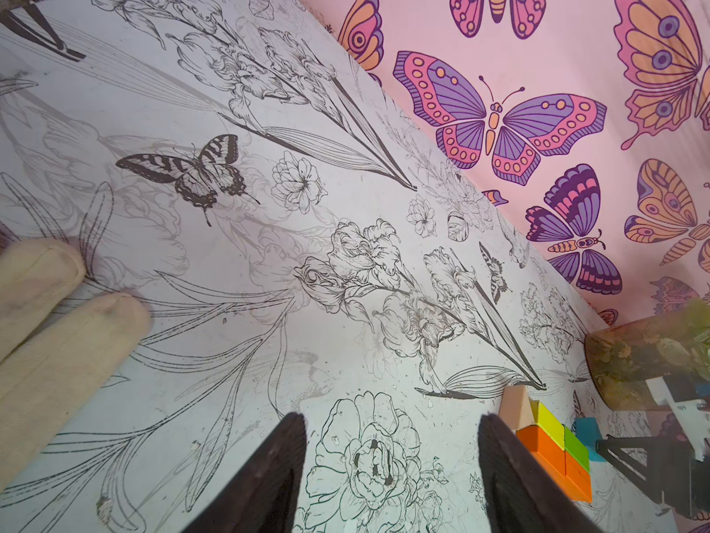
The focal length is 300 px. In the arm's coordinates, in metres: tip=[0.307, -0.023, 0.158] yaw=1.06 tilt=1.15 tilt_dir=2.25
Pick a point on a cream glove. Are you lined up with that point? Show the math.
Cream glove: pixel (43, 372)
Where the gripper would land if lowered straight down: (249, 442)
Error right in the picture ≈ -0.104 m
Error up in the picture ≈ 0.026 m
Picture right, in the arm's axes = (cos(yaw), sin(yaw)) = (cos(1.06), sin(1.06)) = (0.489, 0.872)
Picture up, in the arm's axes = (-sin(yaw), cos(yaw)) = (-0.872, 0.489)
Move = error right * picture right + error up * picture up = -0.104 * (0.489, 0.872) + 0.026 * (-0.872, 0.489) = (-0.074, -0.078) m
Goal = tip + move = (0.307, -0.023) + (-0.074, -0.078) = (0.233, -0.101) m
Length of the move = sqrt((-0.074)^2 + (-0.078)^2) = 0.108 m
Lined up (within 0.02 m)? 0.108 >= 0.02, so no
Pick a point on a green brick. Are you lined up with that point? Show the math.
Green brick: pixel (575, 448)
Where the gripper would land if lowered straight down: (249, 442)
Error right in the picture ≈ 0.395 m
Error up in the picture ≈ -0.003 m
Picture right, in the arm's axes = (cos(yaw), sin(yaw)) = (cos(1.06), sin(1.06)) = (0.489, 0.872)
Picture up, in the arm's axes = (-sin(yaw), cos(yaw)) = (-0.872, 0.489)
Move = error right * picture right + error up * picture up = 0.395 * (0.489, 0.872) + (-0.003) * (-0.872, 0.489) = (0.196, 0.343) m
Goal = tip + move = (0.307, -0.023) + (0.196, 0.343) = (0.503, 0.320) m
Length of the move = sqrt(0.196^2 + 0.343^2) = 0.395 m
Lined up (within 0.02 m)? 0.395 >= 0.02, so no
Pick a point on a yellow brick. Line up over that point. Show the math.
Yellow brick: pixel (546, 420)
Where the gripper would land if lowered straight down: (249, 442)
Error right in the picture ≈ 0.336 m
Error up in the picture ≈ 0.024 m
Picture right, in the arm's axes = (cos(yaw), sin(yaw)) = (cos(1.06), sin(1.06)) = (0.489, 0.872)
Picture up, in the arm's axes = (-sin(yaw), cos(yaw)) = (-0.872, 0.489)
Move = error right * picture right + error up * picture up = 0.336 * (0.489, 0.872) + 0.024 * (-0.872, 0.489) = (0.143, 0.305) m
Goal = tip + move = (0.307, -0.023) + (0.143, 0.305) = (0.450, 0.282) m
Length of the move = sqrt(0.143^2 + 0.305^2) = 0.337 m
Lined up already (within 0.02 m)? 0.337 >= 0.02, so no
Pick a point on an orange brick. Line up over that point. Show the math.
Orange brick: pixel (578, 476)
Where the gripper would land if lowered straight down: (249, 442)
Error right in the picture ≈ 0.385 m
Error up in the picture ≈ -0.031 m
Picture right, in the arm's axes = (cos(yaw), sin(yaw)) = (cos(1.06), sin(1.06)) = (0.489, 0.872)
Picture up, in the arm's axes = (-sin(yaw), cos(yaw)) = (-0.872, 0.489)
Move = error right * picture right + error up * picture up = 0.385 * (0.489, 0.872) + (-0.031) * (-0.872, 0.489) = (0.215, 0.321) m
Goal = tip + move = (0.307, -0.023) + (0.215, 0.321) = (0.522, 0.298) m
Length of the move = sqrt(0.215^2 + 0.321^2) = 0.386 m
Lined up already (within 0.02 m)? 0.386 >= 0.02, so no
